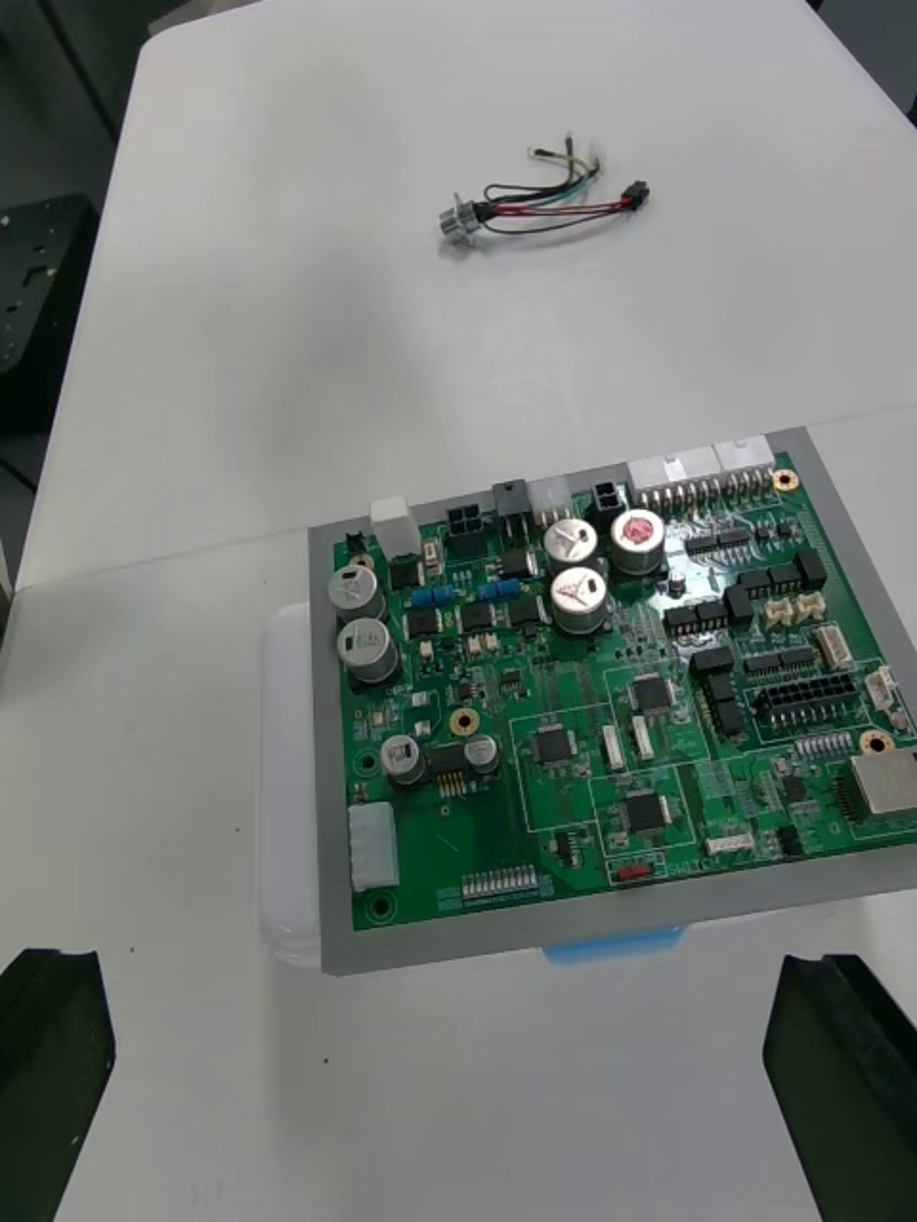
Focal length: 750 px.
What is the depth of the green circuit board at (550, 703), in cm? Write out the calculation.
Physical size ≈ 17.1 cm
Edges: (344, 733), (879, 656)
Size in the image = √((879 - 344)² + (733 - 656)²) = 541 px
Distance = focal length × physical size / size in the image = 750 × 17.1 / 541 = 23.7 cm
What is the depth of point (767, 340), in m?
0.49
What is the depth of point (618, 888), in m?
0.21
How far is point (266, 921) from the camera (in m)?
0.26
